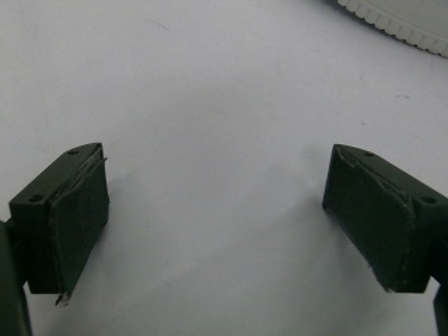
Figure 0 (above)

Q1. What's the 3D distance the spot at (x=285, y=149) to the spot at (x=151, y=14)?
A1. 9.6 cm.

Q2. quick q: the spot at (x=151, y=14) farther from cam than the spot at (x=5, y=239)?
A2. Yes.

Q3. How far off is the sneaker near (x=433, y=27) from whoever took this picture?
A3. 15.5 cm.

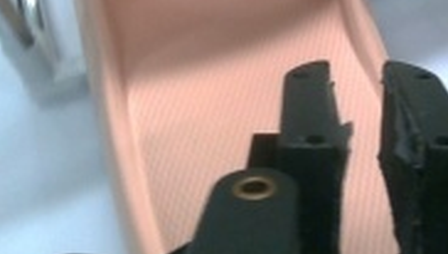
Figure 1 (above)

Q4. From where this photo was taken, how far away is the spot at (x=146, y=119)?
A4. 18.5 cm.

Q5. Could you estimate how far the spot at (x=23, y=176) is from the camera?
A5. 19.2 cm.

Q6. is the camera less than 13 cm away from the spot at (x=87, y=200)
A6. No.

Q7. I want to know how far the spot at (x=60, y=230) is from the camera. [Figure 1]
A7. 18.0 cm.

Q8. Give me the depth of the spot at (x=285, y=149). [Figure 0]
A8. 11.9 cm.

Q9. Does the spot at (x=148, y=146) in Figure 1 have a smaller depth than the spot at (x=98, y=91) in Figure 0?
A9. No.

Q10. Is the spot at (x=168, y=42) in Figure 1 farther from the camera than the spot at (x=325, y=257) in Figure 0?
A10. Yes.

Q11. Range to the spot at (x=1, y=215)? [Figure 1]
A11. 18.5 cm.

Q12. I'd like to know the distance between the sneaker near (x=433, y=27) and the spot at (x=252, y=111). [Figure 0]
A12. 10.4 cm.

